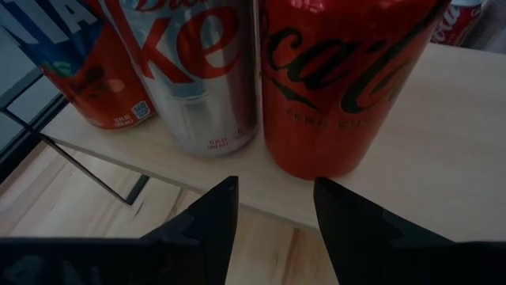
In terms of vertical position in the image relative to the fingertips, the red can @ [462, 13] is further up.
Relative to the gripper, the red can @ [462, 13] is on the right.
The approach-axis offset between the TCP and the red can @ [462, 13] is 24.5 centimeters.
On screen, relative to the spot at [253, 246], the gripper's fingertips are higher.
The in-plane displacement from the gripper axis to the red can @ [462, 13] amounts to 23.9 centimeters right and 10.0 centimeters up.
